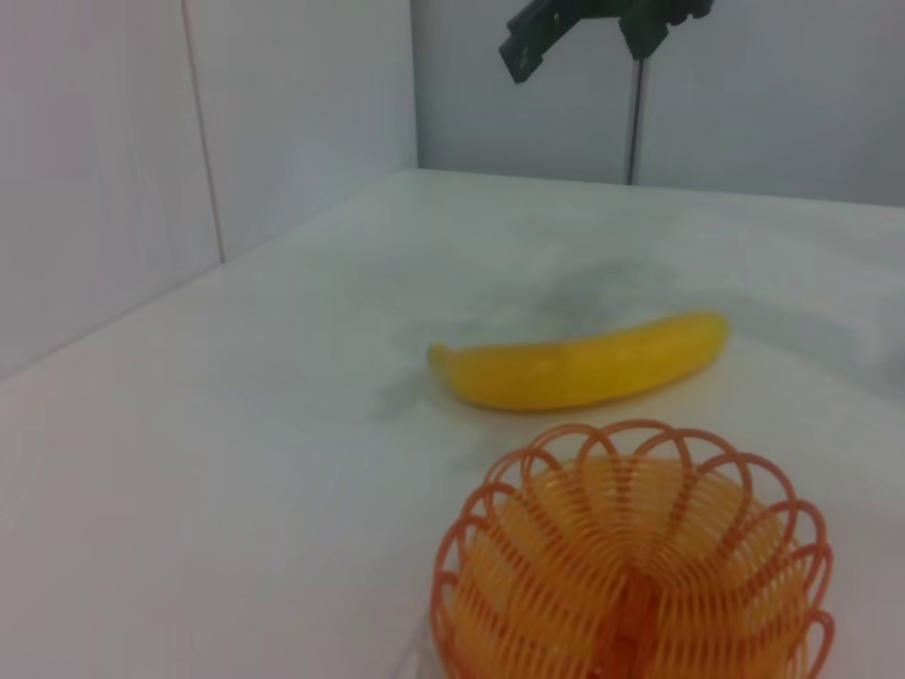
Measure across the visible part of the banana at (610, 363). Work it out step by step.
True span ≈ 17.1 cm
Endpoints: (444, 384), (722, 349)
Span in pixels = √((722 - 444)² + (384 - 349)²) = 280 px
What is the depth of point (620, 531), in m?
0.348
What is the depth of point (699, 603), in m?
0.322
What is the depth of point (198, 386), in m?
0.518
